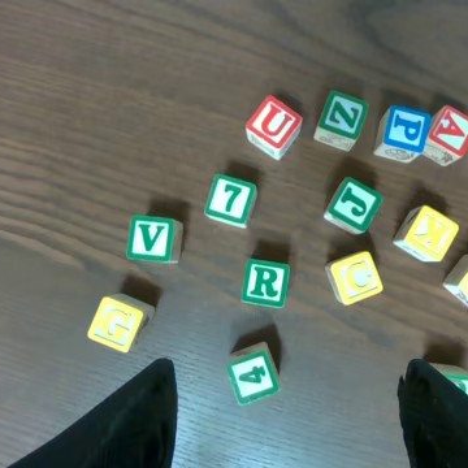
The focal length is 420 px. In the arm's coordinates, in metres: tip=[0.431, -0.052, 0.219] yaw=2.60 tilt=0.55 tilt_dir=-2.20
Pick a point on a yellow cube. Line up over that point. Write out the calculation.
Yellow cube: pixel (352, 271)
Where the gripper would land: (266, 307)
Gap right in the picture ≈ 0.058 m
Gap up in the picture ≈ 0.028 m
Picture right, in the arm's axes = (cos(yaw), sin(yaw)) = (cos(2.60), sin(2.60)) = (-0.857, 0.516)
Picture up, in the arm's axes = (-sin(yaw), cos(yaw)) = (-0.516, -0.857)
Move = gap right · picture right + gap up · picture up = 0.058 · (-0.857, 0.516) + 0.028 · (-0.516, -0.857) = (-0.064, 0.006) m
New position = tip + move = (0.431, -0.052) + (-0.064, 0.006) = (0.367, -0.046) m
Distance to move = √((-0.064)² + 0.006²) = 0.064 m
Lined up before the move (within 0.02 m)? 0.064 ≥ 0.02, so no
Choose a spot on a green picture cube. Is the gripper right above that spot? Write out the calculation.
Green picture cube: pixel (263, 287)
Where the gripper would land: (266, 307)
Gap right in the picture ≈ -0.004 m
Gap up in the picture ≈ 0.016 m
Picture right, in the arm's axes = (cos(yaw), sin(yaw)) = (cos(2.60), sin(2.60)) = (-0.857, 0.516)
Picture up, in the arm's axes = (-sin(yaw), cos(yaw)) = (-0.516, -0.857)
Move = gap right · picture right + gap up · picture up = -0.004 · (-0.857, 0.516) + 0.016 · (-0.516, -0.857) = (-0.005, -0.016) m
New position = tip + move = (0.431, -0.052) + (-0.005, -0.016) = (0.426, -0.068) m
Distance to move = √((-0.005)² + (-0.016)²) = 0.017 m
Lined up (within 0.02 m)? 0.017 < 0.02, so yes
